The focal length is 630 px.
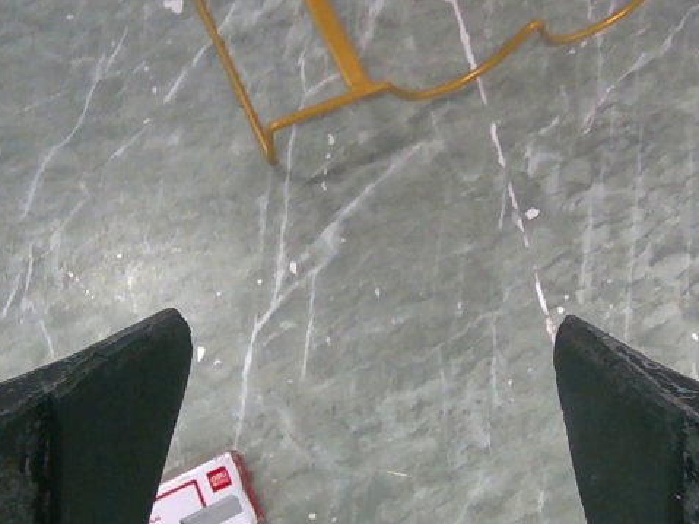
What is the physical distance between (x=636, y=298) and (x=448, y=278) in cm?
11.2

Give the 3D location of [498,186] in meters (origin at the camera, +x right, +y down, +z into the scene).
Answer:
(0.090, -0.046, 0.374)

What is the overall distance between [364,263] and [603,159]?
165 mm

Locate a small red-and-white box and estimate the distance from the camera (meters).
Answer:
(203, 518), 0.305 meters

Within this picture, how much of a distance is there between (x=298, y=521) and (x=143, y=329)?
0.733 feet

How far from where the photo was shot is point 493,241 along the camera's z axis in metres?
0.364

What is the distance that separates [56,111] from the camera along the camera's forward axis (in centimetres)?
37.9

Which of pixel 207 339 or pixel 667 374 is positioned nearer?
pixel 667 374

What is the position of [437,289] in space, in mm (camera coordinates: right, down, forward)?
(50, 16, 355)

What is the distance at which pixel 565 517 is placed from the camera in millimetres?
322

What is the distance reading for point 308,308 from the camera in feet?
1.148

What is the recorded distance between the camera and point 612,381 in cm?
10.6

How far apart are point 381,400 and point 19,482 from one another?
26.2 centimetres

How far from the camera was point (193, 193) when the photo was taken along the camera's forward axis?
367 millimetres

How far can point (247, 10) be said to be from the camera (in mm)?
403

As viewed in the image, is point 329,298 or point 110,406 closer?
point 110,406

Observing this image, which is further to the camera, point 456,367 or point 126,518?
point 456,367

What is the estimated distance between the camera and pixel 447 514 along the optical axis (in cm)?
32.2
